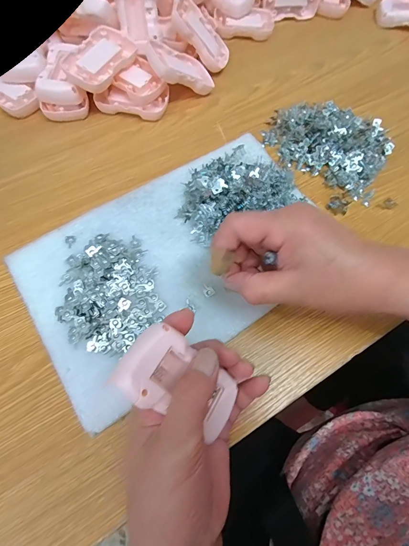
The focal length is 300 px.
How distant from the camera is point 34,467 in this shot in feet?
0.775

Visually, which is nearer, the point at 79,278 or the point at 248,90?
the point at 79,278

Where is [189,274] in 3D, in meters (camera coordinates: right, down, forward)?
(-0.015, 0.001, 0.295)

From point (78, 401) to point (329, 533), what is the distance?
22.7cm

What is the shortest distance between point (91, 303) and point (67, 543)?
180 millimetres

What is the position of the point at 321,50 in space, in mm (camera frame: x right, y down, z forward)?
(182, -347, 467)

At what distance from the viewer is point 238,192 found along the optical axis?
11.97 inches

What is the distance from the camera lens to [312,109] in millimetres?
396

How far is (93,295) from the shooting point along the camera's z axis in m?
0.276

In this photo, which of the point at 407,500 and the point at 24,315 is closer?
the point at 407,500

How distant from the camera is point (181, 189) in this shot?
328mm

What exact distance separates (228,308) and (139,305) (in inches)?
3.26

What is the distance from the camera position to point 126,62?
0.361 m

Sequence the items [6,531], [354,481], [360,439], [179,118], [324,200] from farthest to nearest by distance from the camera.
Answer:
[179,118], [324,200], [360,439], [354,481], [6,531]

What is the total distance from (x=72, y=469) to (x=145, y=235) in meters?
0.210

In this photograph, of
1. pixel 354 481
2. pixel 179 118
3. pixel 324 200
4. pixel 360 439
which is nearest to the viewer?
pixel 354 481

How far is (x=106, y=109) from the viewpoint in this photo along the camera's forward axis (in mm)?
372

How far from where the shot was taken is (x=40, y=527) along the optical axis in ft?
0.729

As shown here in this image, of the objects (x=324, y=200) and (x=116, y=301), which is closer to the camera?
(x=116, y=301)

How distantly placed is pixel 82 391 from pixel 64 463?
0.053m

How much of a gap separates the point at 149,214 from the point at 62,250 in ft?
0.307

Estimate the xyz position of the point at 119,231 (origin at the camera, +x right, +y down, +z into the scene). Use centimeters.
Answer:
(-8.7, -4.2, 30.7)

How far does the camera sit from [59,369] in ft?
0.836
